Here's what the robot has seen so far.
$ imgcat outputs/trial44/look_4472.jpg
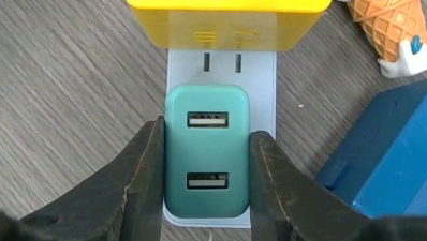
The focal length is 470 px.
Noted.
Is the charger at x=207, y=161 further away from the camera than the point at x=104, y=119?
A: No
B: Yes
A
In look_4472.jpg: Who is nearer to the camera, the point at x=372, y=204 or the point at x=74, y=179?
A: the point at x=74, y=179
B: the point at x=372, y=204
B
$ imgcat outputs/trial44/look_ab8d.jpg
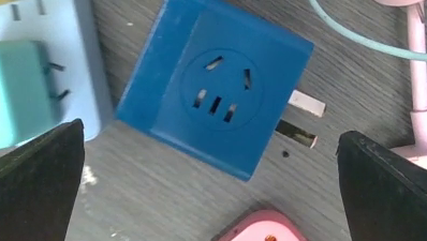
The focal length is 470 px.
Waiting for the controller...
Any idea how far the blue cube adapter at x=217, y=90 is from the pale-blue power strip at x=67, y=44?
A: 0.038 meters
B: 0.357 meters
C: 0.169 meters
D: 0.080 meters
D
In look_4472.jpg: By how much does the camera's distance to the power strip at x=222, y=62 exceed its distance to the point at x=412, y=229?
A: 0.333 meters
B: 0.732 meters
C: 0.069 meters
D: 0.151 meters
D
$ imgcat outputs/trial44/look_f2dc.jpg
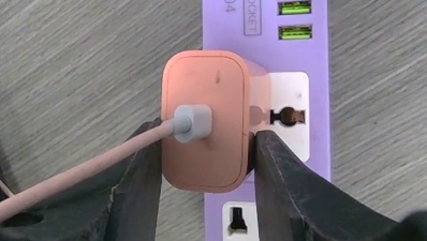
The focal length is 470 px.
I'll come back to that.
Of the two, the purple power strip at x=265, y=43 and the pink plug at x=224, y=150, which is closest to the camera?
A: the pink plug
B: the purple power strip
A
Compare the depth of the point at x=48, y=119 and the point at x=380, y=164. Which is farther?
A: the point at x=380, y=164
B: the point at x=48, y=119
B
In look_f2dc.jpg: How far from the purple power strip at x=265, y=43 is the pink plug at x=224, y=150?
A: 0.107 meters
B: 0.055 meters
B
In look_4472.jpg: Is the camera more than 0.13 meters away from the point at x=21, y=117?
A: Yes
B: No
A
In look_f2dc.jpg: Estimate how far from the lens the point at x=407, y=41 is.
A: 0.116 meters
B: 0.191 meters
B
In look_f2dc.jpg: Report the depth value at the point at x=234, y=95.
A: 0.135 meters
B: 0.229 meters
A
